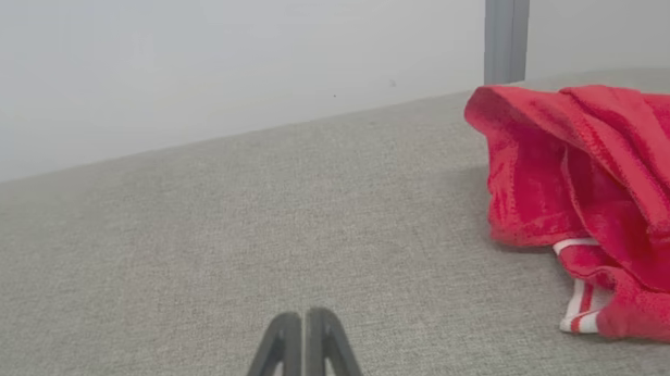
| camera-to-pixel (211, 316) distance (cm) | 24.2 |
| camera range to pixel (534, 70) (cm) | 67.5 |
| pixel (248, 71) depth estimate (cm) | 58.8 |
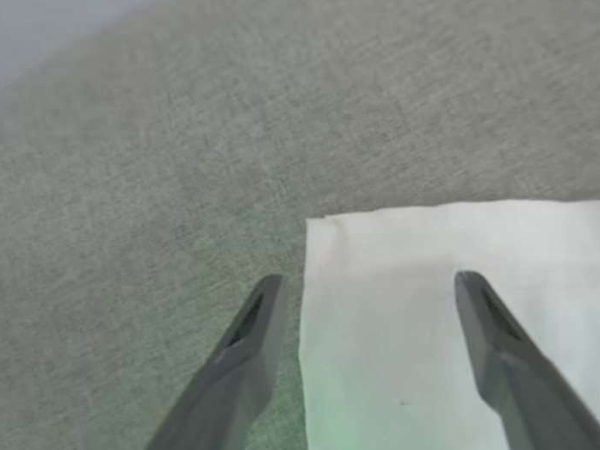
| camera-to-pixel (19, 336) distance (cm) | 15.1 |
| camera range to pixel (142, 94) (cm) | 15.6 |
| pixel (518, 106) depth estimate (cm) | 12.2 |
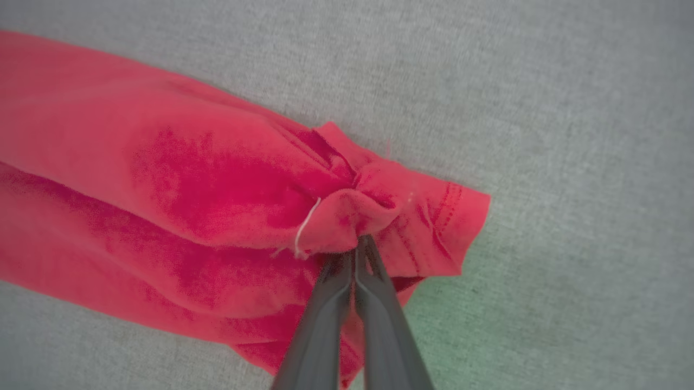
| camera-to-pixel (65, 366) distance (cm) | 13.7 |
| camera range to pixel (558, 101) (cm) | 12.0 |
| pixel (407, 263) depth estimate (cm) | 10.5 |
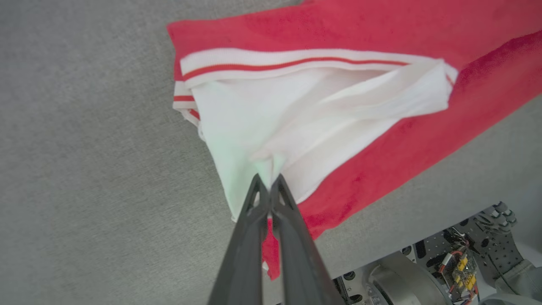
| camera-to-white sleeve fabric at (296, 123) distance (cm) | 15.2 |
| camera range to pixel (157, 242) (cm) | 18.4 |
| pixel (390, 143) depth estimate (cm) | 18.2 |
